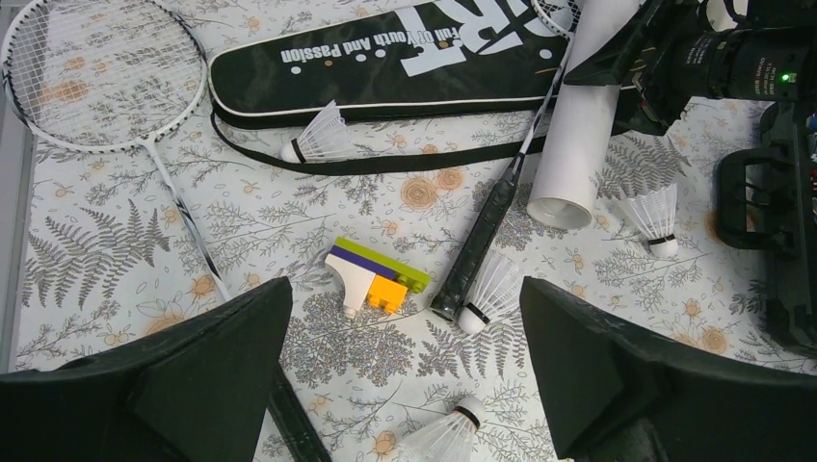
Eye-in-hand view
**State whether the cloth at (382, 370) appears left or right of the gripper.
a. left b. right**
a

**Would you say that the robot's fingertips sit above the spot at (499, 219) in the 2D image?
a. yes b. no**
b

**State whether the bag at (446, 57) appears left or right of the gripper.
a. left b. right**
b

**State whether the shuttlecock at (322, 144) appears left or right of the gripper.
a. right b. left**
b

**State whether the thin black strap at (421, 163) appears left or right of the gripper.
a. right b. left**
a

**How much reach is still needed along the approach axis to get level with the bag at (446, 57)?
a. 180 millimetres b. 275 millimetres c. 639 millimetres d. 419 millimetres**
d

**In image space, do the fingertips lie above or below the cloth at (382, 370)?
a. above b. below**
a

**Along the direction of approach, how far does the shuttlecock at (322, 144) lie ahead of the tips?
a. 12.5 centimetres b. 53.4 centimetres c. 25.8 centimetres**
c

